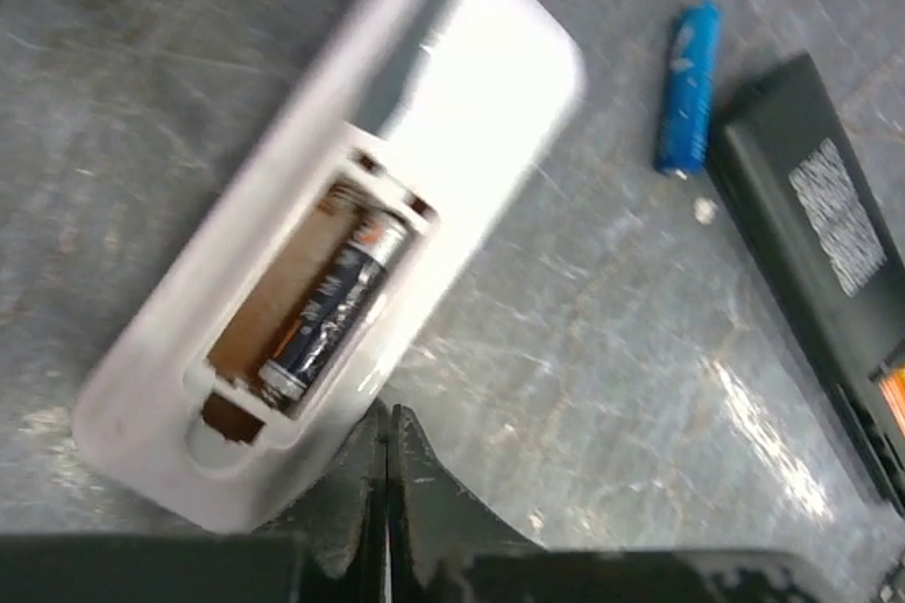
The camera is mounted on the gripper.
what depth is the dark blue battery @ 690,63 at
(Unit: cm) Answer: 16.4cm or so.
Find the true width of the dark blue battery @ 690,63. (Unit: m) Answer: roughly 0.011m
